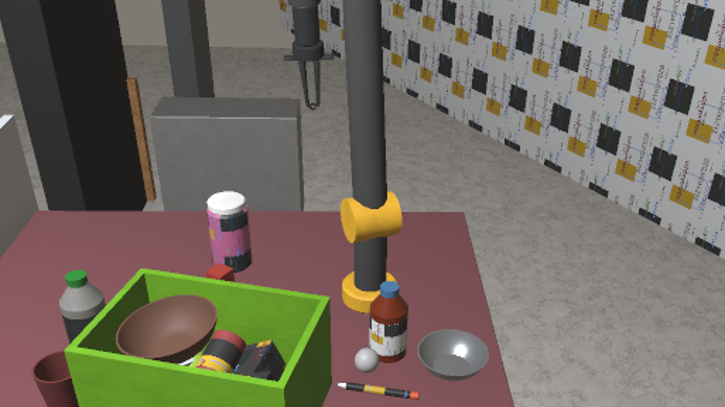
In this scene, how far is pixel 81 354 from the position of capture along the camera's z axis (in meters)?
0.959

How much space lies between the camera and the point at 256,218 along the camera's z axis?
161.2 cm

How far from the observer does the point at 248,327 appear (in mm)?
1123

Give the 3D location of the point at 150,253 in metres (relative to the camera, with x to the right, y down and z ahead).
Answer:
(-0.424, 0.102, 1.484)

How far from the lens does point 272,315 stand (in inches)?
43.32

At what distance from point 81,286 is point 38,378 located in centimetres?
15.8

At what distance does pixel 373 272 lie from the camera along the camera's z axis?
129.0 cm

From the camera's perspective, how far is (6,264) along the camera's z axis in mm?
1447

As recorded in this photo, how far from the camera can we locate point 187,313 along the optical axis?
1.090 m

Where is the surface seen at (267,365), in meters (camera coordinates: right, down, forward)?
(-0.140, 0.239, 1.073)

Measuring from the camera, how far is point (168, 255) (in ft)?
4.856

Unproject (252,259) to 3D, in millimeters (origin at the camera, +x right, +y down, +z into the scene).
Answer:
(-217, 111, 1453)

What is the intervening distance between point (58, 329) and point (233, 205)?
36.6 centimetres

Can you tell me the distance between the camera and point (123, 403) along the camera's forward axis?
986 millimetres
